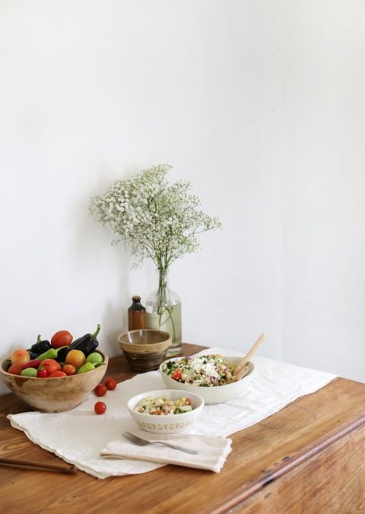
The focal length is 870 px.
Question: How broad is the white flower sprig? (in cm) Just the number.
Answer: 37

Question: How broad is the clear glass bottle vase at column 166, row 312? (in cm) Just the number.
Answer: 10

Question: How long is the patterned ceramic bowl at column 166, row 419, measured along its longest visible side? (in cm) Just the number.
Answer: 16

